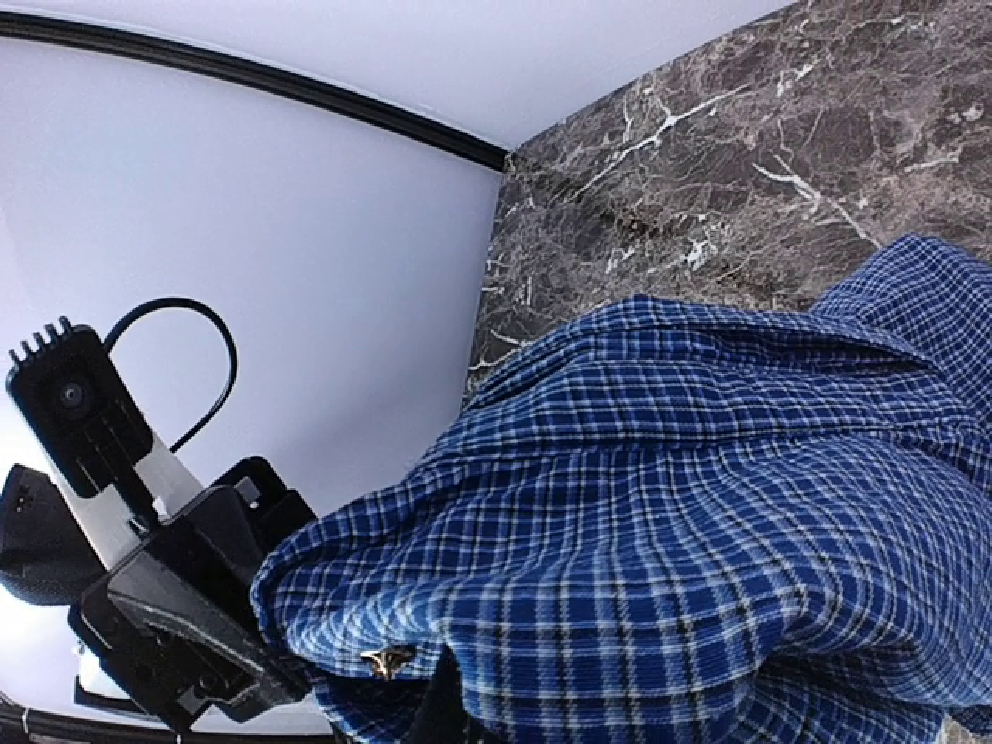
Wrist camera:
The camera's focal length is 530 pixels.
How far off is the garment at x=701, y=523 from whoever took this picture?
=> 0.094 m
how do i move the hand so it points straight at the garment at x=701, y=523, left/right and up/down
=> 0.042 m to the right; 0.020 m up
